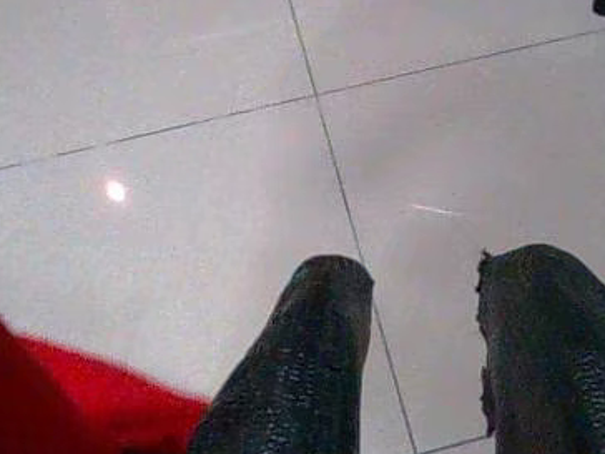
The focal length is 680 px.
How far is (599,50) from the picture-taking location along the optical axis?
92.1 centimetres

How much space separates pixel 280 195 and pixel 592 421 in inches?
33.39

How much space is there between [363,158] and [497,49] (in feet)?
0.900

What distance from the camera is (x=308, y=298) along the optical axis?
0.080 metres

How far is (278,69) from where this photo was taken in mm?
1040

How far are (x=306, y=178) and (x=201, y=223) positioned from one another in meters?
0.151

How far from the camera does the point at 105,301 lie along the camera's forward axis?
34.38 inches

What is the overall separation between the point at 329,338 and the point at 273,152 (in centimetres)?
88.4

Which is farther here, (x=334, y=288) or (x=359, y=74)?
(x=359, y=74)

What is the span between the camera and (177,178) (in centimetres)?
96.0

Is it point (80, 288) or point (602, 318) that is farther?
point (80, 288)

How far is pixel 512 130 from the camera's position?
2.881ft

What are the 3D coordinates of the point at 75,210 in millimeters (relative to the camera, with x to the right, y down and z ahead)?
(-312, -24, 968)

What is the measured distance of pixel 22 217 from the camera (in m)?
0.983

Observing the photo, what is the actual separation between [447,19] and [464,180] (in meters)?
0.315

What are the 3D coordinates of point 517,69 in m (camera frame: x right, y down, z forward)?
(0.310, -0.228, 0.934)

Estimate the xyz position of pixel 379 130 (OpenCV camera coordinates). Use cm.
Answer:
(10.8, -13.4, 92.6)

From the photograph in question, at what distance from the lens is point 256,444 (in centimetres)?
6.2

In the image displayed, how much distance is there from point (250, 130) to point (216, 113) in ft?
0.217

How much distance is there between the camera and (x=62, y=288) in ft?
2.951

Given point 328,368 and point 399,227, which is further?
point 399,227
